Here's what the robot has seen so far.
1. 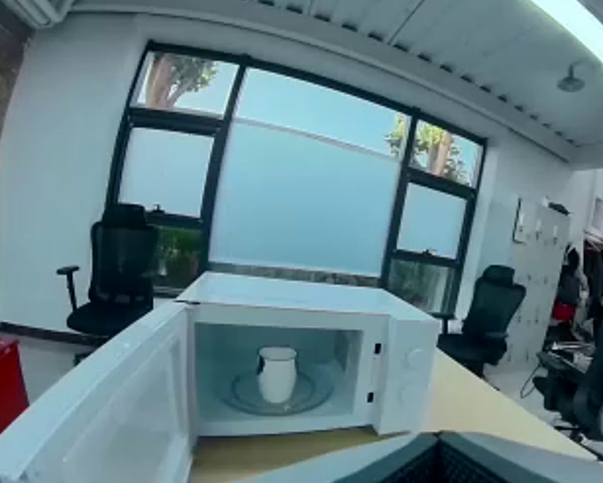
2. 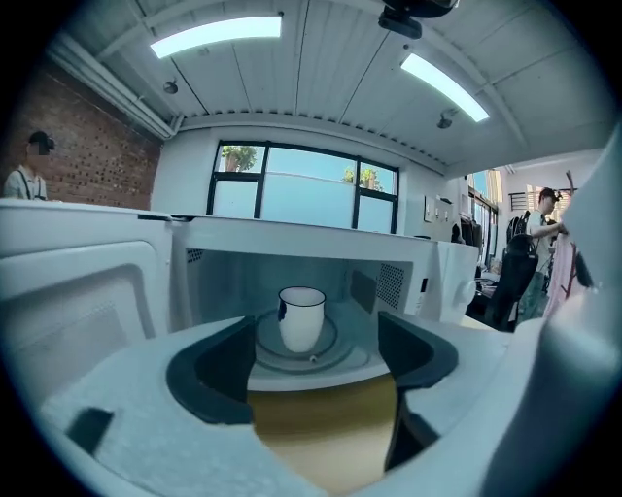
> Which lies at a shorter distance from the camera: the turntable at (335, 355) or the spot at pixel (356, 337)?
turntable at (335, 355)
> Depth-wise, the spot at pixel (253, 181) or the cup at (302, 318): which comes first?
cup at (302, 318)
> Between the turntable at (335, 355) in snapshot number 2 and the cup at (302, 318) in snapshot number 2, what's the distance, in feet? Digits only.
0.3
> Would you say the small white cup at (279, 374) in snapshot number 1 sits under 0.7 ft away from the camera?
No.
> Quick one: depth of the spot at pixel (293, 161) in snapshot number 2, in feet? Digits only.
6.7
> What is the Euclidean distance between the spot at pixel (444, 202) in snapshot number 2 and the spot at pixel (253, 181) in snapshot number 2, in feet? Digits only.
10.6
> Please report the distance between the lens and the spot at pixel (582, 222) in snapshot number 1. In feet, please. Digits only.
8.1
